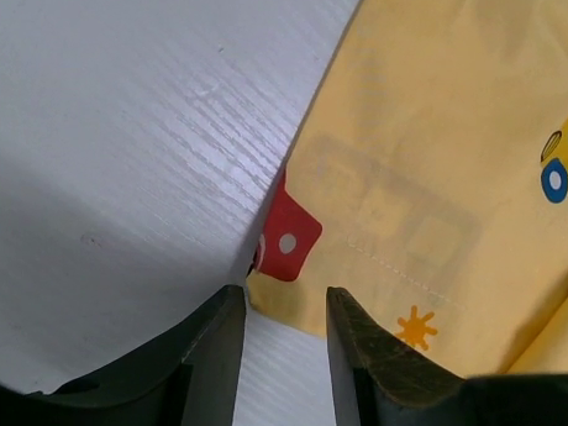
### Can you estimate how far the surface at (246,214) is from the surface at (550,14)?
5.5 in

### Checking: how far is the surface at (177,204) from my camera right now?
5.3 in

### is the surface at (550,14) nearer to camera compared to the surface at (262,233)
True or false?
False

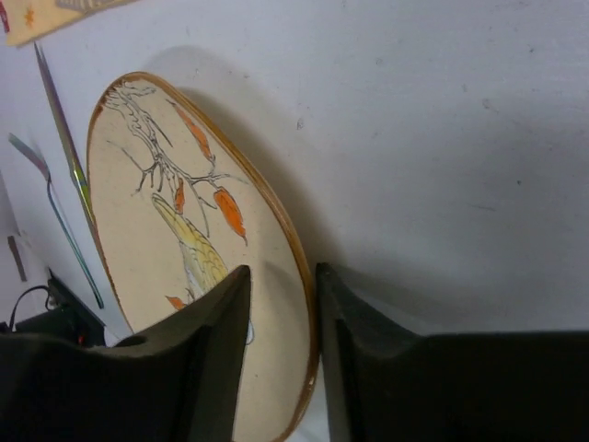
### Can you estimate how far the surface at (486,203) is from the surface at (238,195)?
3.8 in

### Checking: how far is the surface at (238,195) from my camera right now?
6.2 in

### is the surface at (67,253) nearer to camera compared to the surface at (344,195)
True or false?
False

